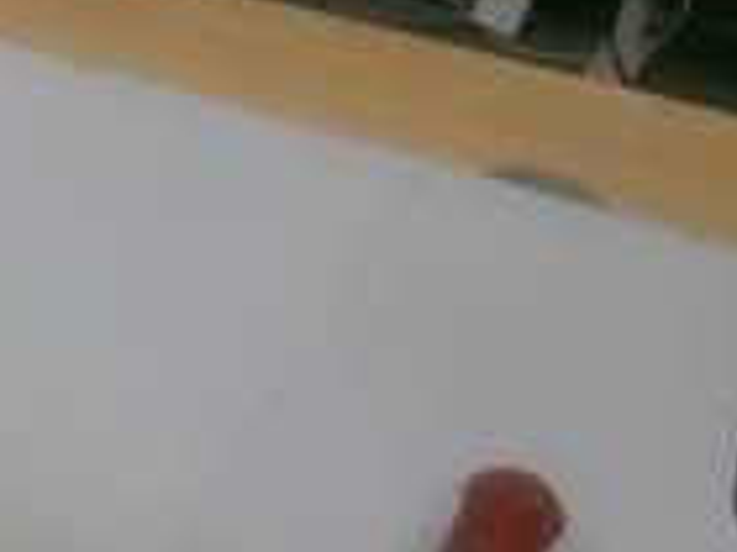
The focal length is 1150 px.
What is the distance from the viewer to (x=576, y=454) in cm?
27.3

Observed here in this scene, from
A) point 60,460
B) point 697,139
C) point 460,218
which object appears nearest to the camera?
point 60,460

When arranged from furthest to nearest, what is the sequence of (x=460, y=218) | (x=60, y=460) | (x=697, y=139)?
1. (x=697, y=139)
2. (x=460, y=218)
3. (x=60, y=460)

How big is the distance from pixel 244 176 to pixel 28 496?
12.7 cm

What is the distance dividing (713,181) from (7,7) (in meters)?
0.268

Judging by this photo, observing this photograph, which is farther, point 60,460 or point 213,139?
point 213,139

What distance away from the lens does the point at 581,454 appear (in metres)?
0.273

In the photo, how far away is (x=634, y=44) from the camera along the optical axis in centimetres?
156.9

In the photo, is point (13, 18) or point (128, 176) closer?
point (128, 176)

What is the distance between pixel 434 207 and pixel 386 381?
7.1cm

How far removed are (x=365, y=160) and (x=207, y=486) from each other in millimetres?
130

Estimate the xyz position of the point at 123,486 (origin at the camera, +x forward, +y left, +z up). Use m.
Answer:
(0.254, 0.056, -0.048)

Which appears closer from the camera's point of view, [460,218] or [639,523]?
[639,523]

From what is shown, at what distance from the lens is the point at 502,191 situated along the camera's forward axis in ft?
1.128

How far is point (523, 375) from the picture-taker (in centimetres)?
29.1

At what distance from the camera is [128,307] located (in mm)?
297

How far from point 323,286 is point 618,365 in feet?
0.255

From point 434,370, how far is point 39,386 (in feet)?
0.321

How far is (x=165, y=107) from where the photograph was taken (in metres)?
0.364

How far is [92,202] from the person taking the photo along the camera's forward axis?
0.327 metres

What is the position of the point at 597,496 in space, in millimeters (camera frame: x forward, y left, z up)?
(264, -50, -50)

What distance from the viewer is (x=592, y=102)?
418mm

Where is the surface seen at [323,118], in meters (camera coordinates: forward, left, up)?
(0.398, 0.017, 0.054)
